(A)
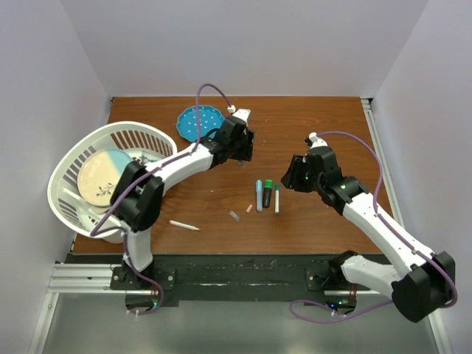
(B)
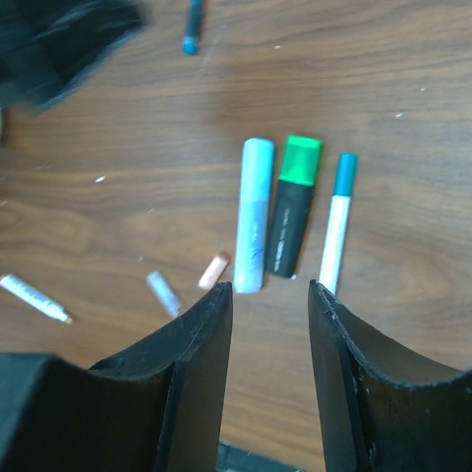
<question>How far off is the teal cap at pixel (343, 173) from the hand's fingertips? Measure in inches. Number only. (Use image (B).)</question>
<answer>5.8</answer>
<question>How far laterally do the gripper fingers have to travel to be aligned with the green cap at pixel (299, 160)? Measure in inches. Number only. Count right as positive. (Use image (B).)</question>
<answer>0.8</answer>
